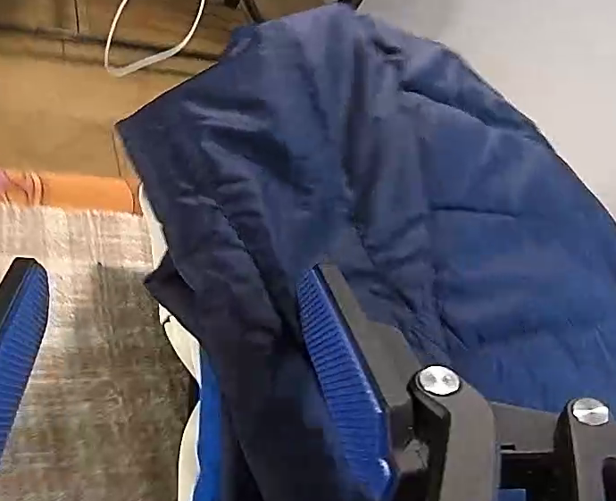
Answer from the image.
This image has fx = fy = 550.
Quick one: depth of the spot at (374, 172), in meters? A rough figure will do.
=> around 0.18m
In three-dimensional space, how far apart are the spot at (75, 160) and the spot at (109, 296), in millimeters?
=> around 522mm
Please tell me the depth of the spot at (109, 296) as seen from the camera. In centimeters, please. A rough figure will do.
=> around 26cm
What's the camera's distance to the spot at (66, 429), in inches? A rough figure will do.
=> around 8in
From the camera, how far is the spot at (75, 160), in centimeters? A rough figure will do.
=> around 71cm
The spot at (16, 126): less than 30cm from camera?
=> no
